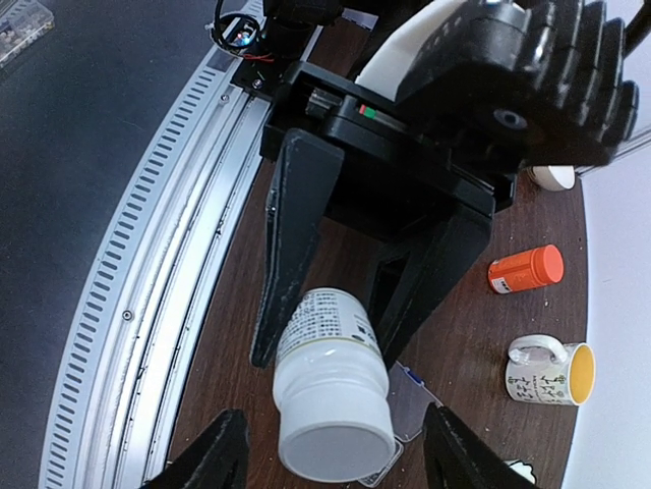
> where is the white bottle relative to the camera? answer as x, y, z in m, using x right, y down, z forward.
(0.000, 0.034, 0.079)
